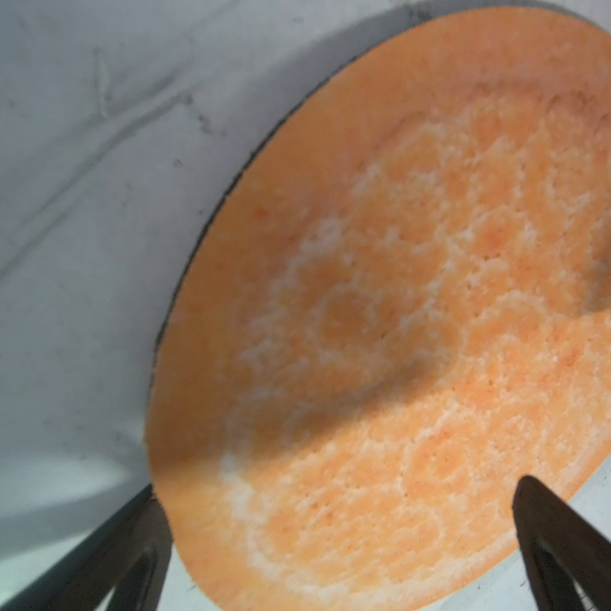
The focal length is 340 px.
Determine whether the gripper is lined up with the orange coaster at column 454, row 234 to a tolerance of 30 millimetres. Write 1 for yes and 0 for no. 0
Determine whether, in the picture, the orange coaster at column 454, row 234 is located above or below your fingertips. above
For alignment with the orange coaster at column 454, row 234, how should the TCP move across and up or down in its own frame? right by 28 millimetres and up by 61 millimetres
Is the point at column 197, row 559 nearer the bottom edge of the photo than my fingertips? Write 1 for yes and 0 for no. 1
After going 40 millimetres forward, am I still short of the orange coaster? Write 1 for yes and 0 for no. 0
